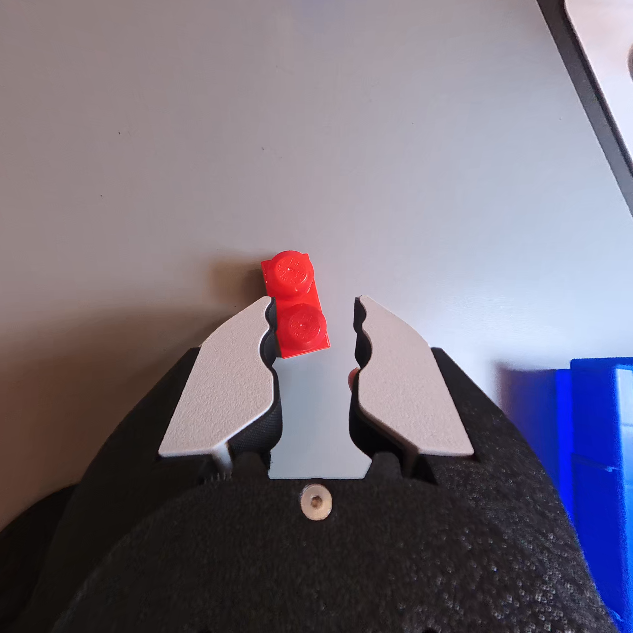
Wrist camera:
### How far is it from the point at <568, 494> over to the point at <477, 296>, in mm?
About 148 millimetres.

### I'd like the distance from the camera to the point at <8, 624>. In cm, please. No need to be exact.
About 13 centimetres.

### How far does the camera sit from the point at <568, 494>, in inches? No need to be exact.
About 7 inches.

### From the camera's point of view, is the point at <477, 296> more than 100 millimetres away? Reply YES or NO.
YES.

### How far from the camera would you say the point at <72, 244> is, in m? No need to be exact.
About 0.17 metres.

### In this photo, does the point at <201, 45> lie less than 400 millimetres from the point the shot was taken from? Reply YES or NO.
YES.

